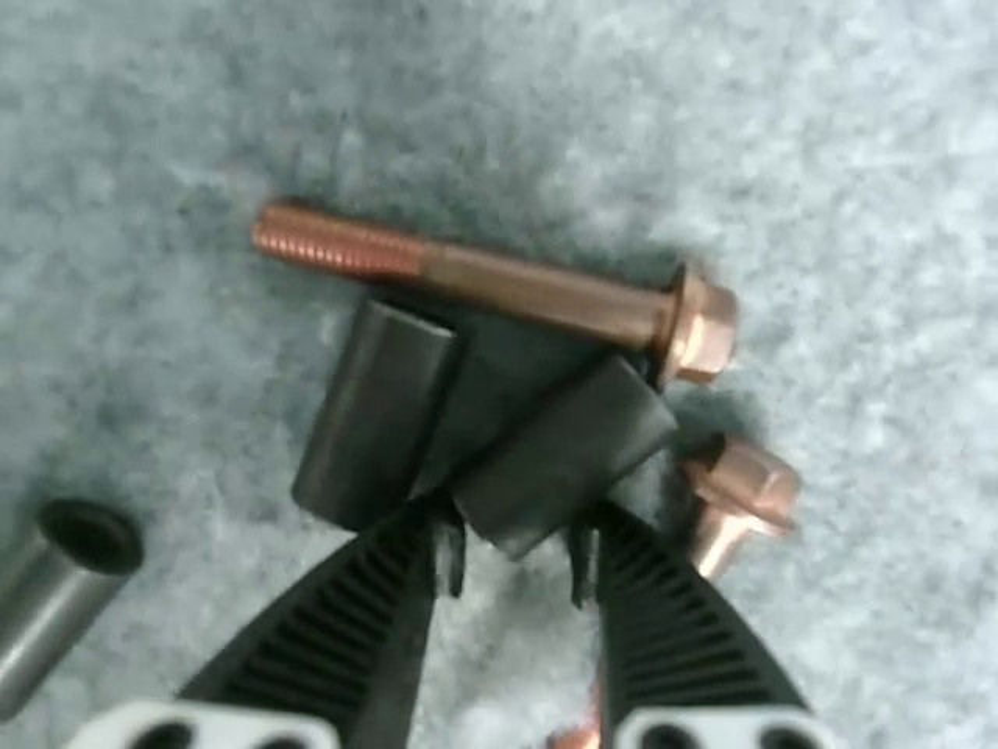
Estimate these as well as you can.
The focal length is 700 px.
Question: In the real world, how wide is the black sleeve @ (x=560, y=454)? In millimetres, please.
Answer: 18 millimetres.

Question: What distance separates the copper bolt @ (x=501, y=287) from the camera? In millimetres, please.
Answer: 115 millimetres.

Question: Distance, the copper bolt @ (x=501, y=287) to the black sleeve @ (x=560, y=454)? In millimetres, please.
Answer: 29 millimetres.

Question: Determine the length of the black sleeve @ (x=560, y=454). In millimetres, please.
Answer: 38 millimetres.

